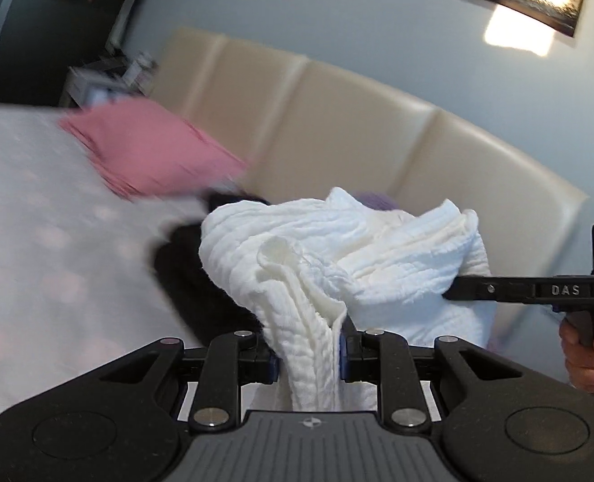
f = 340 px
Depth of the point at (262, 191) from the viewer?
Answer:
1.156 m
Along the viewing direction, how far away is the point at (153, 80)?
Answer:
1.520 m
How much distance separates the camera from the point at (79, 209)?
Answer:
0.632 m
From the camera, how far is the point at (129, 317)?
Answer:
0.451 m
What is the distance between the camera and the point at (58, 83)?
Answer:
1.640 m
